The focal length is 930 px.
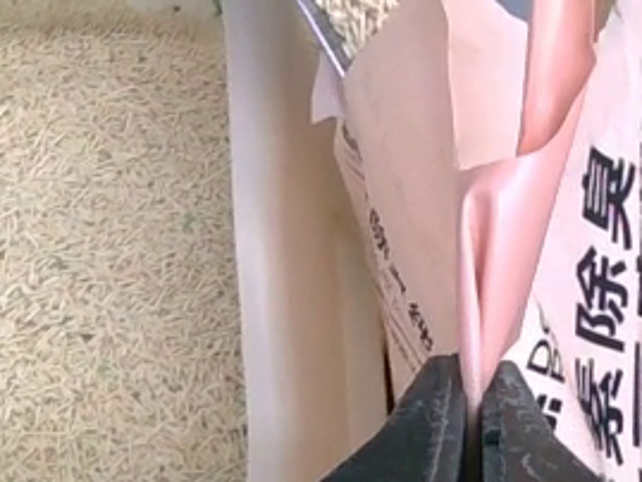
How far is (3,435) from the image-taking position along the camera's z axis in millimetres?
401

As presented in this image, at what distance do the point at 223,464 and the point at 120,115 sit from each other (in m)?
0.158

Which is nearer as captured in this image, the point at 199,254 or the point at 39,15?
the point at 199,254

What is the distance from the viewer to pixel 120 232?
0.415 meters

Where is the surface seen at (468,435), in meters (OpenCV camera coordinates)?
(0.018, 0.023, 0.110)

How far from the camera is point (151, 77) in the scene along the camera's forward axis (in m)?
0.435

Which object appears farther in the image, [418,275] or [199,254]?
[199,254]

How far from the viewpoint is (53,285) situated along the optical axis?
407mm

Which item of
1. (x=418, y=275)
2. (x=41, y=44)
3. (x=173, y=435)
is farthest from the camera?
(x=41, y=44)

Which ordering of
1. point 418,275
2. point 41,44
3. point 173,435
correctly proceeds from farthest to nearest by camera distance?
point 41,44
point 173,435
point 418,275

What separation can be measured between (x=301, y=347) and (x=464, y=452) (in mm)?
178

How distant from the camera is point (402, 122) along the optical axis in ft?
0.533

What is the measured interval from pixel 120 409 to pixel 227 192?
10.2 centimetres

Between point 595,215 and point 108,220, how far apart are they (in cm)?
26.1

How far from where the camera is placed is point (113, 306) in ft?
1.327

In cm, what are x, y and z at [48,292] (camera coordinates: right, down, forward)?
(-11.0, 2.1, 40.6)

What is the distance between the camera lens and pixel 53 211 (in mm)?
417

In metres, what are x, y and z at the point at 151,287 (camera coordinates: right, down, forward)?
(-0.069, 0.020, 0.408)

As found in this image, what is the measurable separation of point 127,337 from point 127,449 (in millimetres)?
46

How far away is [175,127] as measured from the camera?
1.405 feet

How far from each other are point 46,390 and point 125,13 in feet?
0.565

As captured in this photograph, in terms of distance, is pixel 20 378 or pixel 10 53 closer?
pixel 20 378

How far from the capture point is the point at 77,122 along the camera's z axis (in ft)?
1.409
